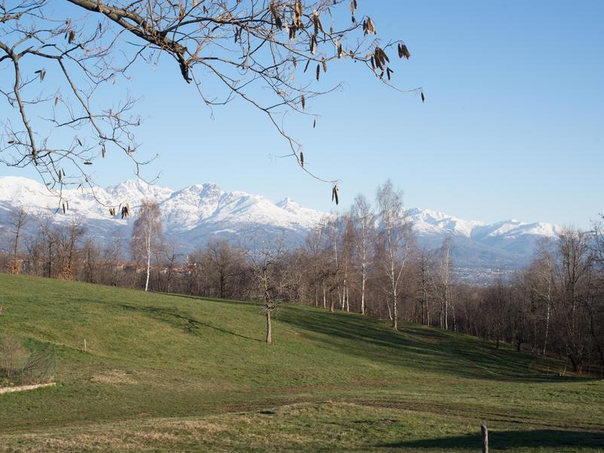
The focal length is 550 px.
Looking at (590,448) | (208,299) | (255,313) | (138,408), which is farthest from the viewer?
(208,299)

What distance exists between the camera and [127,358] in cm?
3584

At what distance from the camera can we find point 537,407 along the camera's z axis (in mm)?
24989

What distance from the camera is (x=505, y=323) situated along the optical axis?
255 feet

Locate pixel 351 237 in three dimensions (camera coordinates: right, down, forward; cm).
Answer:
(708, 159, 7842)

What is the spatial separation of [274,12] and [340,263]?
74487 mm

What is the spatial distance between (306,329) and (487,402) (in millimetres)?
29111

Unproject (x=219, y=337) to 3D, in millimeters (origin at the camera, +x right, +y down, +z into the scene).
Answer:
(-6809, 9182, 45070)

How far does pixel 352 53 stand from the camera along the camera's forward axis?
5856mm

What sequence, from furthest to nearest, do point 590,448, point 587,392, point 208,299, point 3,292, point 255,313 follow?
1. point 208,299
2. point 255,313
3. point 3,292
4. point 587,392
5. point 590,448

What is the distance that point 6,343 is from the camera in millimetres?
27561

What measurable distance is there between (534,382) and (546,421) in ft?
74.8

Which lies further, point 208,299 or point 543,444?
point 208,299

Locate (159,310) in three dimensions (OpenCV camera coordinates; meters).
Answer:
(-12.64, 7.49, 48.69)

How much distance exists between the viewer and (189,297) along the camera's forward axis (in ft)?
216

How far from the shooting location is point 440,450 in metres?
15.0

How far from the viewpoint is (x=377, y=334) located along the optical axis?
190ft

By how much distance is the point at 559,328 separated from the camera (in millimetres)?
54861

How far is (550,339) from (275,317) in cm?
3416

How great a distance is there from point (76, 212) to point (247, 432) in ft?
38.4

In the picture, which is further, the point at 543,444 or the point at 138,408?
the point at 138,408

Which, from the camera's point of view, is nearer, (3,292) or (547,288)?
(3,292)

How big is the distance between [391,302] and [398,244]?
57.5 feet
